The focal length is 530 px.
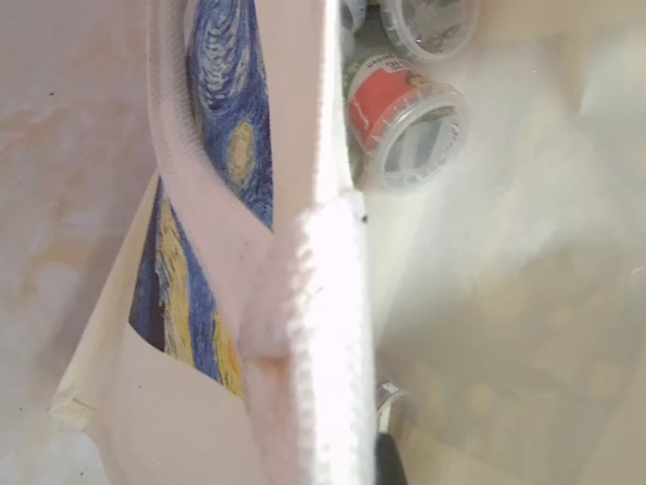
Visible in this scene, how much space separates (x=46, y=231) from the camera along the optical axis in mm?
372

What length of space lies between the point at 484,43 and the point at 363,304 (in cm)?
31.5

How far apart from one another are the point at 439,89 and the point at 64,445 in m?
0.309

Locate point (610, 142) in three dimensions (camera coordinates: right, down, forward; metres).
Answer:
(0.170, -0.057, 0.304)

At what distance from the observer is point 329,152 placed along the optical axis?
0.077 m

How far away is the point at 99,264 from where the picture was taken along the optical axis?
14.49 inches

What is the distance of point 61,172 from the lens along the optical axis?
0.379 m

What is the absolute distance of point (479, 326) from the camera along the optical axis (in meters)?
0.318

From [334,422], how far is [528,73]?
311 millimetres

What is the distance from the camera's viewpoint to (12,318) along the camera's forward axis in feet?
1.197

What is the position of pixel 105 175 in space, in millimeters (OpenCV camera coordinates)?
(-151, -46, 377)

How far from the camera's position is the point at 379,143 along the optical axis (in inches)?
12.39

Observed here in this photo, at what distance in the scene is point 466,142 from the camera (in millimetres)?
354

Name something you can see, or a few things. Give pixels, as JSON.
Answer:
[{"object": "white rope handle", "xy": [320, 375]}]
